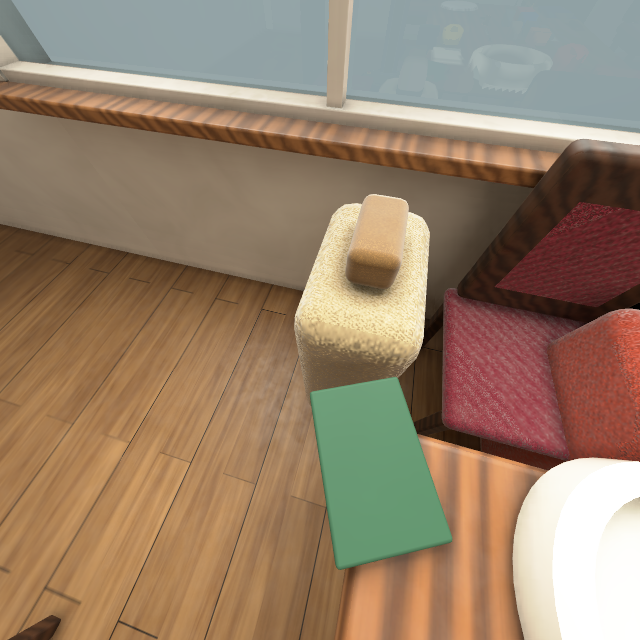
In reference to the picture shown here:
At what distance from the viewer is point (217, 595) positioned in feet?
2.608

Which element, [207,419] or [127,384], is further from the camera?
[127,384]

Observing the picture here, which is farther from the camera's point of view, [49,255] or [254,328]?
[49,255]

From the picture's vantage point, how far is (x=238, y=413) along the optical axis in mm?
1076

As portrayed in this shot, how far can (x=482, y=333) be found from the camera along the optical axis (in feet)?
2.511

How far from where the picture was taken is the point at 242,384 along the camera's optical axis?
114.1 centimetres

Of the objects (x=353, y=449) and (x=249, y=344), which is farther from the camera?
(x=249, y=344)

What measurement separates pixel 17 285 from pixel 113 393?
3.352 feet

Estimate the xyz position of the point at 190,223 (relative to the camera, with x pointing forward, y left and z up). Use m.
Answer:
(1.185, 0.627, 0.467)

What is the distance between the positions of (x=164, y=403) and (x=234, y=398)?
1.015 feet

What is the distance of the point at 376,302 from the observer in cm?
43.5

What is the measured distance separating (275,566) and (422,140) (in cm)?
134.9

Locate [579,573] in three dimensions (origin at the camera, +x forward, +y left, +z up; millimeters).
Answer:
(237, -251, -246)

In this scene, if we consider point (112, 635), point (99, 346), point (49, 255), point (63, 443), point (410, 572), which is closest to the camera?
point (410, 572)

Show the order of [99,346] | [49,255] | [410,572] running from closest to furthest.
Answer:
1. [410,572]
2. [99,346]
3. [49,255]

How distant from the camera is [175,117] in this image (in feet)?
2.100

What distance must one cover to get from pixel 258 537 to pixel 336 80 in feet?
4.530

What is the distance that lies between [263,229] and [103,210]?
90.8 cm

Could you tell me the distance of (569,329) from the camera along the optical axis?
2.541ft

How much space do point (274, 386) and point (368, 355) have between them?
0.806 meters

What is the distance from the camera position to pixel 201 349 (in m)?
1.228

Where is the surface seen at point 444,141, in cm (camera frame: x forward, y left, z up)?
(58.6, -29.8, 42.7)

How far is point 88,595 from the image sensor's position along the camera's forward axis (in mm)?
793
